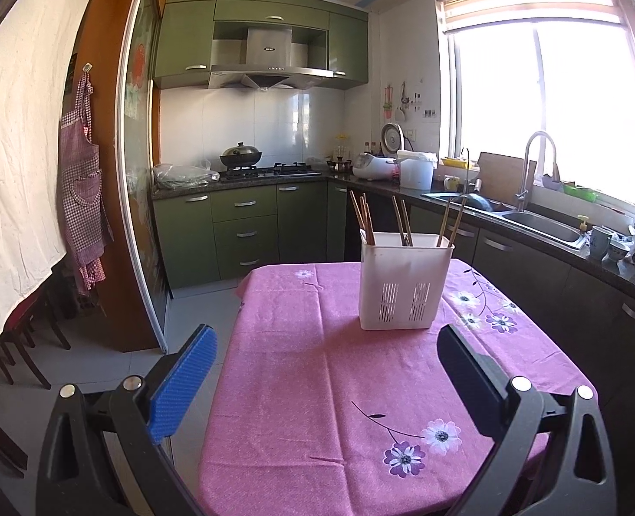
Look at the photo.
Check whether the distance from the camera to the spot at <437, 256> exceeds 0.2 meters. (Y/N)
Answer: Y
How far is the spot at <166, 112> from where the picture was taken?
Answer: Approximately 1.69 meters
please estimate depth for the spot at <325, 197>
Answer: Approximately 2.00 meters
If I'm looking through this camera, how far away is the spot at <431, 116>?
Answer: Approximately 1.56 meters
